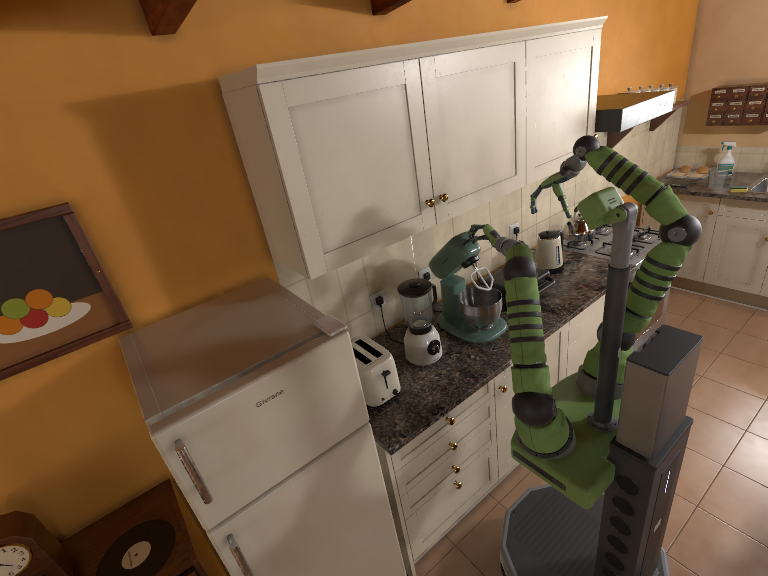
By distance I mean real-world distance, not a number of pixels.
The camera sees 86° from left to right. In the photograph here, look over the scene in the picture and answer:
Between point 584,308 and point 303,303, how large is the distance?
4.776 ft

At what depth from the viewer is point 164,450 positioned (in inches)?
38.00

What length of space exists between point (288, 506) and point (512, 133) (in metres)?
1.712

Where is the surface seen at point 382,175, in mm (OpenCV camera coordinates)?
(-5, -406, 1490)

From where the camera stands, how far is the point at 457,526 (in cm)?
210.9

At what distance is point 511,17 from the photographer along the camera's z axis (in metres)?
2.084

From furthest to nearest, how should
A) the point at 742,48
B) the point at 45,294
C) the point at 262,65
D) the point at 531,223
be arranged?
the point at 742,48 > the point at 531,223 > the point at 45,294 > the point at 262,65

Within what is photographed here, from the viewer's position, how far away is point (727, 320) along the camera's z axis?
10.457 feet

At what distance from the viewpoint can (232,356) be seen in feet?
3.841

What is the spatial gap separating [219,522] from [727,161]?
4249 millimetres

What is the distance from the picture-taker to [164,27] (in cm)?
118.8

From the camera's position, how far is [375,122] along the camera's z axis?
1.411 meters

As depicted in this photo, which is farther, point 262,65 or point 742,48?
point 742,48

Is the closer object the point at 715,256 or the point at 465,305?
the point at 465,305

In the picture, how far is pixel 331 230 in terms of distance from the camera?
4.679 feet

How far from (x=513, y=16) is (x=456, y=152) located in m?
0.990

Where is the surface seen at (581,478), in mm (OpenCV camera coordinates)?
(562, 543, 1177)

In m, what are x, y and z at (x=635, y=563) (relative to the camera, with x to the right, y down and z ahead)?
(0.793, 0.869, 1.303)

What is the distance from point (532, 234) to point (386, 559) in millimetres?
2043

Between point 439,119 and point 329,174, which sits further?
point 439,119

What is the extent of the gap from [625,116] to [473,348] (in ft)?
4.743

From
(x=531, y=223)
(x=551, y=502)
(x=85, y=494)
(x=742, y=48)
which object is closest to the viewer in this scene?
(x=85, y=494)

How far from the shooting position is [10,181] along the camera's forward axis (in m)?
1.142
